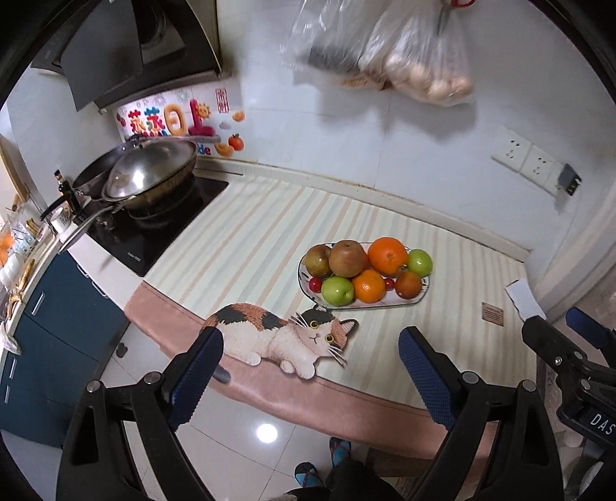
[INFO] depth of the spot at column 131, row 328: 45.6 inches
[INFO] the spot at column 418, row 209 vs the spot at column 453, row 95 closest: the spot at column 453, row 95
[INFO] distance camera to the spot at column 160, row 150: 19.9 inches
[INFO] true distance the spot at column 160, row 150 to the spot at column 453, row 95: 27.9 inches
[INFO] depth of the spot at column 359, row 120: 18.9 inches
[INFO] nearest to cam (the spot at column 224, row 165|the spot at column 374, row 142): the spot at column 374, row 142
